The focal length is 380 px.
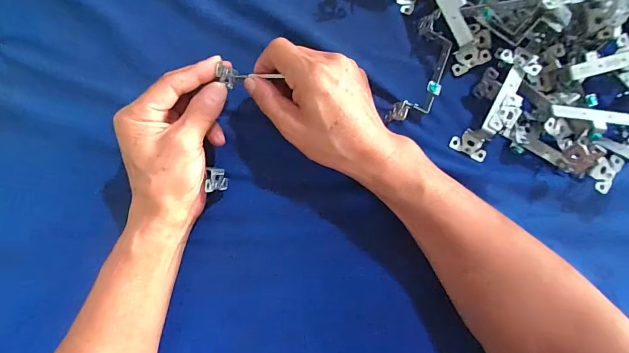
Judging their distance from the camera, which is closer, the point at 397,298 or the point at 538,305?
the point at 538,305

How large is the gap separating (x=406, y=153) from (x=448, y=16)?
12.9 cm

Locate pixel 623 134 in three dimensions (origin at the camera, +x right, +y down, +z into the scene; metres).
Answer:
(0.266, -0.037, 0.332)

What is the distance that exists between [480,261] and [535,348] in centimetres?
7.0

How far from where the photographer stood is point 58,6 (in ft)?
1.206

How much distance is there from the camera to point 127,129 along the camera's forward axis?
0.923 ft

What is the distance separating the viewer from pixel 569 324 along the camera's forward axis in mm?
263

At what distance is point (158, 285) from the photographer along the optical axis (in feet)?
1.002

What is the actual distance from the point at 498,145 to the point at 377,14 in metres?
0.167

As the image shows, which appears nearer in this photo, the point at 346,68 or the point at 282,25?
the point at 346,68

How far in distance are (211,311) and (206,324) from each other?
0.012m

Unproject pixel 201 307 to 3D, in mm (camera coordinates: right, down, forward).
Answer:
(-103, 119, 345)

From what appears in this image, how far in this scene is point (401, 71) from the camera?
35.4 cm

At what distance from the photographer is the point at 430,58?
36.1 centimetres

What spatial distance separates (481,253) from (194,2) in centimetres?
34.7

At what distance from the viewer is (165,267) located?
1.006 feet

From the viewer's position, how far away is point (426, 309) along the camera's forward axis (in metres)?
0.331

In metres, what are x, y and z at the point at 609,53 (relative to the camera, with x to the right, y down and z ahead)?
(0.251, -0.106, 0.327)

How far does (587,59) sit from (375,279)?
0.851 feet

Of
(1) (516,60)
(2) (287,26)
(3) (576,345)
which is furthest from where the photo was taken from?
(2) (287,26)

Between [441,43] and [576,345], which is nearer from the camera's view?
[576,345]

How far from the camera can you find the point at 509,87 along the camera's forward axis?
322 mm

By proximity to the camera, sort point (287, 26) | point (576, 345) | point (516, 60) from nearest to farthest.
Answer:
point (576, 345) < point (516, 60) < point (287, 26)
